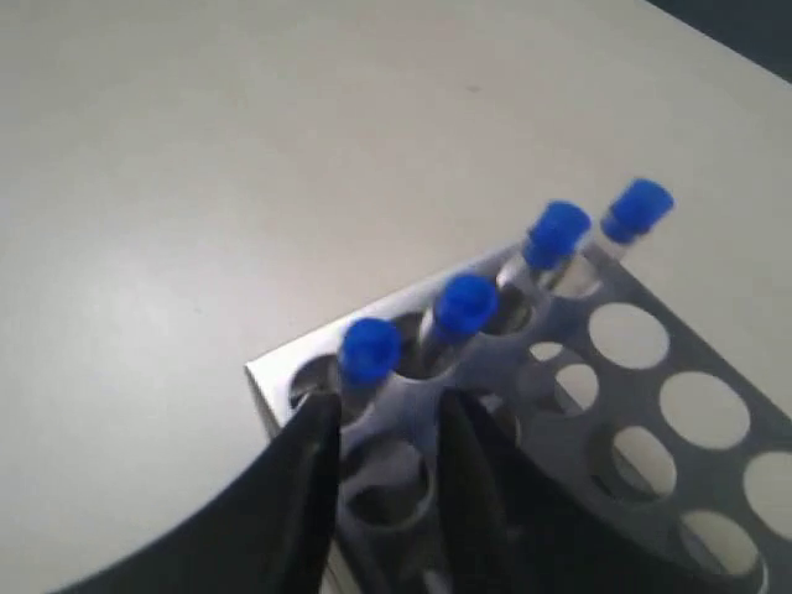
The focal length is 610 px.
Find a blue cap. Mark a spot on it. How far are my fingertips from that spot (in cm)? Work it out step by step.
Where the fingertips would meet: at (391, 432), depth: about 12.0 cm
Blue cap: at (645, 203), depth: about 15.6 cm
Forward = object depth - fingertip depth = 15.6 - 12.0 = 3.6 cm
Right of the fingertips: about 6.4 cm
Down from the fingertips: about -4.9 cm
Straight-line distance = sqrt(forward^2 + right^2 + down^2) = sqrt(3.6^2 + 6.4^2 + (-4.9)^2) = 8.8 cm
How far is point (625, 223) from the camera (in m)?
0.160
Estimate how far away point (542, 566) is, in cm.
6.4
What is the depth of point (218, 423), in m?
0.238
